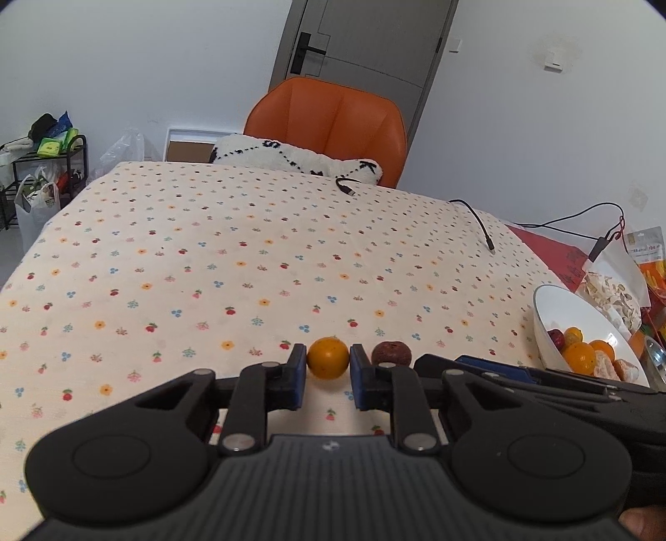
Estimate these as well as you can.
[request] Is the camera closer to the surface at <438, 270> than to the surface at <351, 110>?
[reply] yes
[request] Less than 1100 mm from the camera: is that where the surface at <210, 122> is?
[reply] no
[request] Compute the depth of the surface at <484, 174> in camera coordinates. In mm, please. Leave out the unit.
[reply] 1174
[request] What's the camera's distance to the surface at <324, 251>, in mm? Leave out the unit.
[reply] 298
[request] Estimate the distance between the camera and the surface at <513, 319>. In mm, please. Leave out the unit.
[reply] 290
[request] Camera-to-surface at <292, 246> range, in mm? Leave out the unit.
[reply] 291
